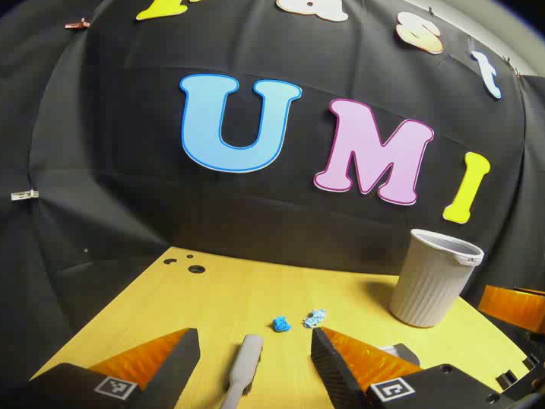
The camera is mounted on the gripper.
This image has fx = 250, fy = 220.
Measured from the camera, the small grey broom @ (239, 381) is 248 millimetres away.
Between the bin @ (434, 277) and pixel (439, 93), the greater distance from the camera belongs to pixel (439, 93).
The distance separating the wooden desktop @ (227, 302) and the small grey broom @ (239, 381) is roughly 285 millimetres.
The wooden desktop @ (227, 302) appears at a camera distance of 527 millimetres.
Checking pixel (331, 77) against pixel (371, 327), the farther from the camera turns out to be pixel (331, 77).
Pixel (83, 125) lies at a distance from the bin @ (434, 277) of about 1073 millimetres.
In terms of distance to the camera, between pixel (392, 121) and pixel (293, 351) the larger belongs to pixel (392, 121).
